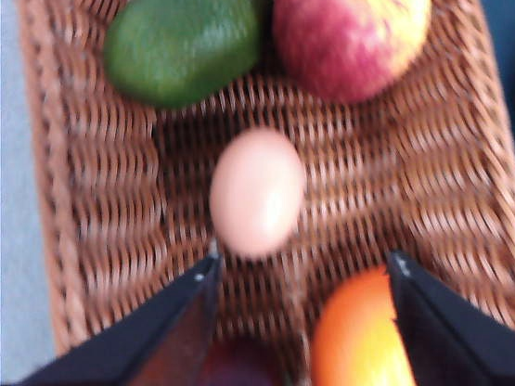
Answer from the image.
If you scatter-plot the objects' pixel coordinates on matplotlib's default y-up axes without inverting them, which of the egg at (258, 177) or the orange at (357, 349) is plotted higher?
The orange.
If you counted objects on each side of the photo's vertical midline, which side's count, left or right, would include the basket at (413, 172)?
Right.
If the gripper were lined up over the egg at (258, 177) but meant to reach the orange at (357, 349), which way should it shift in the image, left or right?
Right.
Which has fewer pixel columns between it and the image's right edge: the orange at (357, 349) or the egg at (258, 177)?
The orange.
